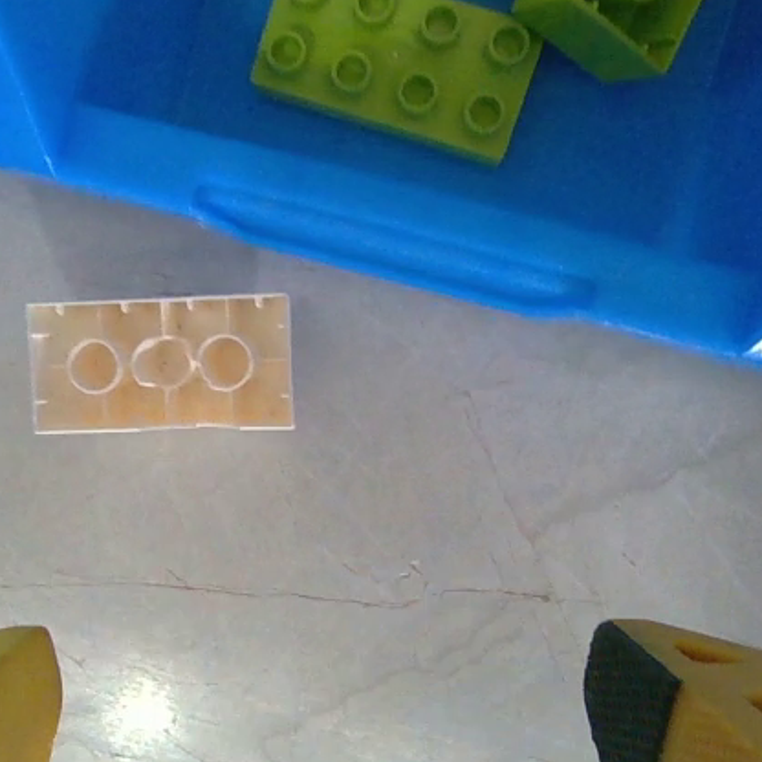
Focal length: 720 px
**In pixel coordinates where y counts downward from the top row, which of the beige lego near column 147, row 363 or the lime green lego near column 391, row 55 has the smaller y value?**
the lime green lego

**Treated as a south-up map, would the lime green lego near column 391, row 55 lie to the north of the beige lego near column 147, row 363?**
no

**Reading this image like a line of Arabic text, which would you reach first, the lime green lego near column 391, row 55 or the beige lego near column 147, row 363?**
the lime green lego

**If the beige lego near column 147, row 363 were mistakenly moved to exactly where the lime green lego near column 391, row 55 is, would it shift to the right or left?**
right

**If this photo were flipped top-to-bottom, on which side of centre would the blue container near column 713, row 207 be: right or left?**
right

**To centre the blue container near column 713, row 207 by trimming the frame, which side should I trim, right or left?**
left

